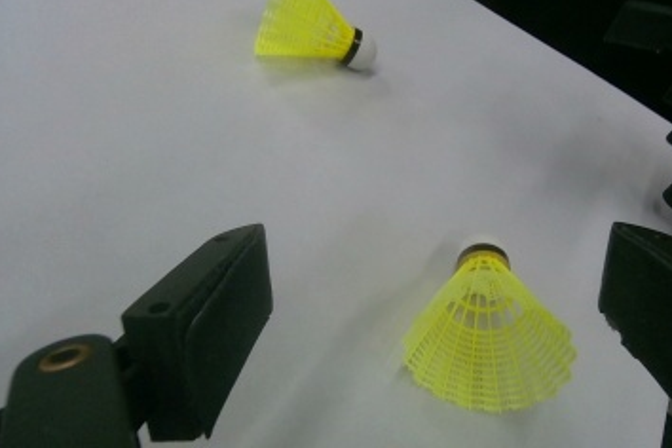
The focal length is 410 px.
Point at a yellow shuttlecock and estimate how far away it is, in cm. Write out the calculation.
Location: (490, 354)
Edges: (439, 290), (531, 403)
Span in the image = √((531 - 439)² + (403 - 290)²) = 146 px
Physical span ≈ 6.2 cm
Depth = focal length · physical span / span in the image = 410 · 6.2 / 146 = 17.4 cm
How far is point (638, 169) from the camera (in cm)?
34.5
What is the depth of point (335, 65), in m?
0.305
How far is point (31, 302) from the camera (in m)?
0.153
